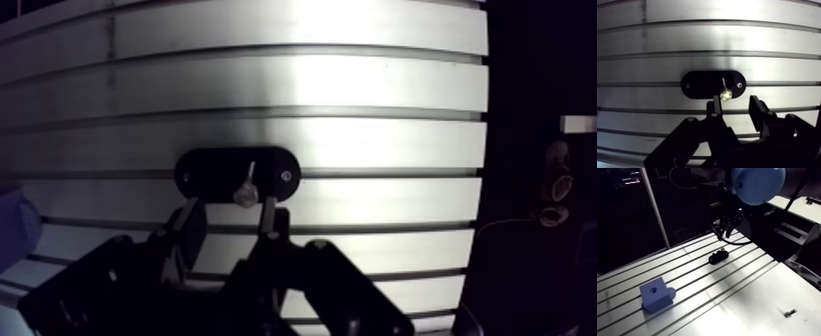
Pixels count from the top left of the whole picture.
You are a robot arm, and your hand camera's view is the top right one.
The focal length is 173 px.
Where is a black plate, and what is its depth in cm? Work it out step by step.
Pixel: (695, 85)
Endpoints: (680, 84), (746, 84)
Span in pixels = 746 - 680 = 66 px
Real span ≈ 10.5 cm
Depth = focal length * real span / span in pixels = 173 * 10.5 / 66 = 27.5 cm
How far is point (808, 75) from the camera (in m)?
0.272
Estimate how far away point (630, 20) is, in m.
0.256
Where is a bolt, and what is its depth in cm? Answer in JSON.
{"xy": [725, 93], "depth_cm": 22.6}
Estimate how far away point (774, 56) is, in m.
0.273
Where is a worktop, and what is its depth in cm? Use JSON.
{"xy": [695, 40], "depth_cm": 26.3}
